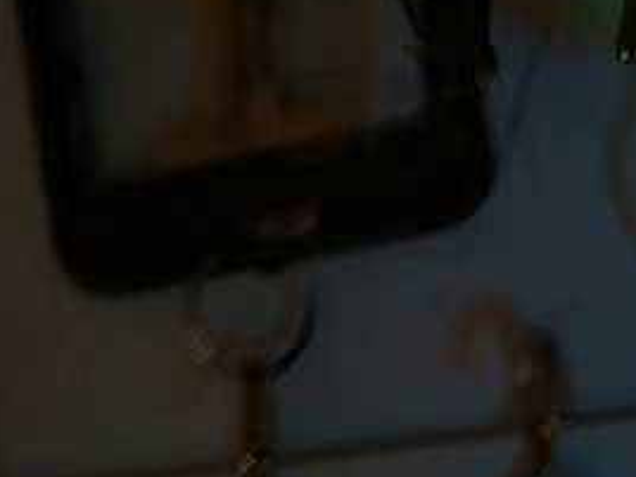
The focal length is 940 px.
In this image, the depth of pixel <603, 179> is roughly 14.5 cm.
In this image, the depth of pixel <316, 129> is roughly 14.5 cm.
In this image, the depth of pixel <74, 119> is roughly 14.4 cm.
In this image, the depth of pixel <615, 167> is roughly 14.5 cm.
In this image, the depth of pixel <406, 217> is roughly 14.5 cm.
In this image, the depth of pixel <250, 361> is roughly 14.6 cm.
